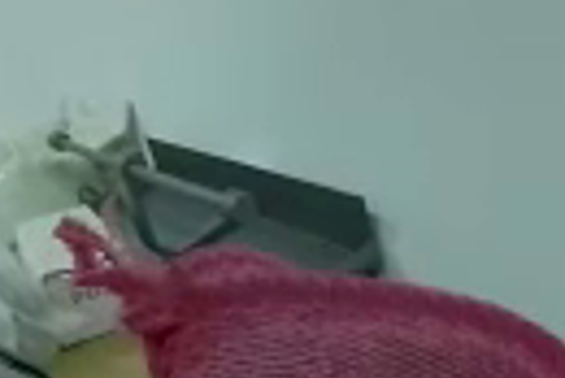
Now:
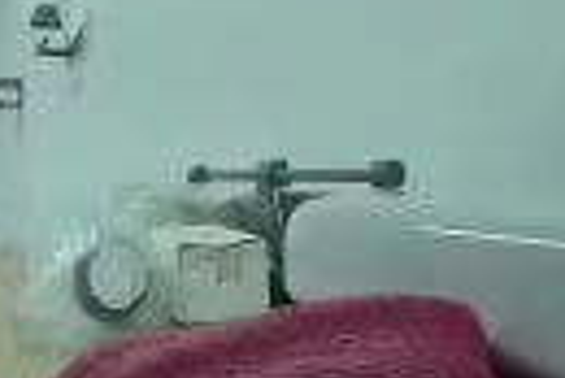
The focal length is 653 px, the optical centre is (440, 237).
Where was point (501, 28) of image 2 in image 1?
[362, 8]
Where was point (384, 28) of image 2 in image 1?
out of view
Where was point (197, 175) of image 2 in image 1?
[58, 142]
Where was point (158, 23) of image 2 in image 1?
out of view
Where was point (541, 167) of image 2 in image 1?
[410, 168]
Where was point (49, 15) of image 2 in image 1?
out of view
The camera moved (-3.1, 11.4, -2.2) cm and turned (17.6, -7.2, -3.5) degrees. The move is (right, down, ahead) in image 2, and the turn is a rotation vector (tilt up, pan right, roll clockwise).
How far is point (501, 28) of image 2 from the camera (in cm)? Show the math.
Match in image 1: (362, 8)
Lens distortion: too large to triangulate
Depth by eye ~ 39.5 cm
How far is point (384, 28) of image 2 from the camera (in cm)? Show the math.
Match in image 1: out of view, so can't triangulate
Depth by eye ~ 48.6 cm
